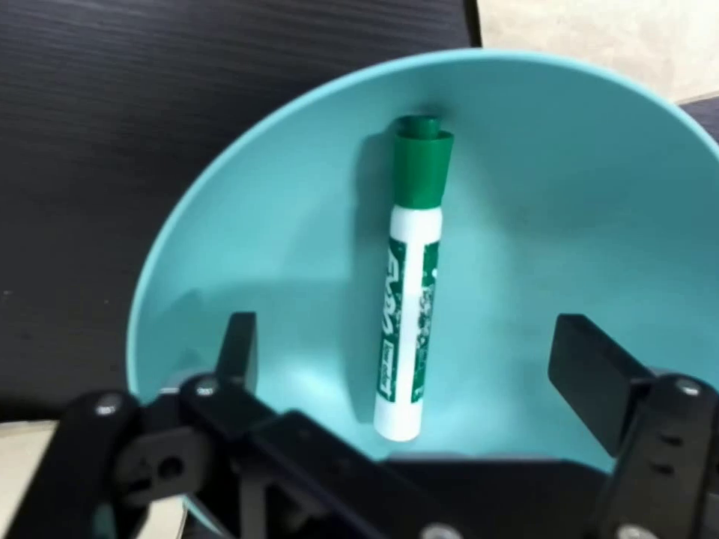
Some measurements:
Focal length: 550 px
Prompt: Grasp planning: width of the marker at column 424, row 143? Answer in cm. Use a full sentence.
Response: The breadth of the marker at column 424, row 143 is about 1.6 cm.

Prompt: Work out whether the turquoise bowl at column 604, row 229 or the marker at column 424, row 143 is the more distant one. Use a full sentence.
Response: Of the turquoise bowl at column 604, row 229 and the marker at column 424, row 143, the more remote from the camera is the turquoise bowl.

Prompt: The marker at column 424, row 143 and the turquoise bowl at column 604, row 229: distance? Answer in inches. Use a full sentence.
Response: Going straight from the marker at column 424, row 143 to the turquoise bowl at column 604, row 229 covers 2.9 in.

